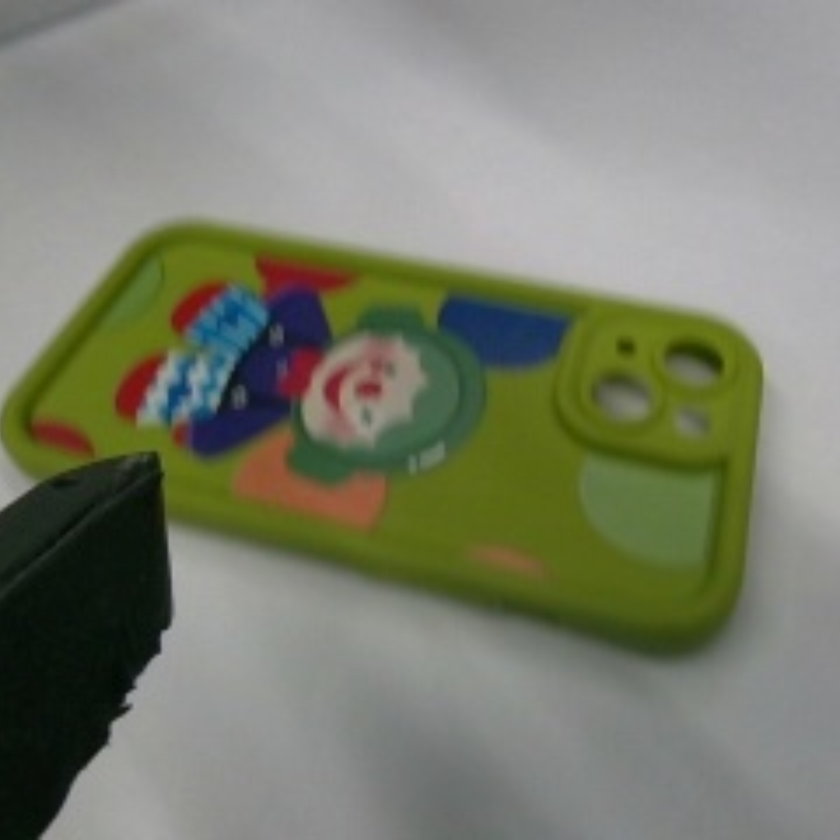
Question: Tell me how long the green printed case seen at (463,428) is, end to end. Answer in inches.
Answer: 5.9 in

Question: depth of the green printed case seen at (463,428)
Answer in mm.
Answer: 152 mm

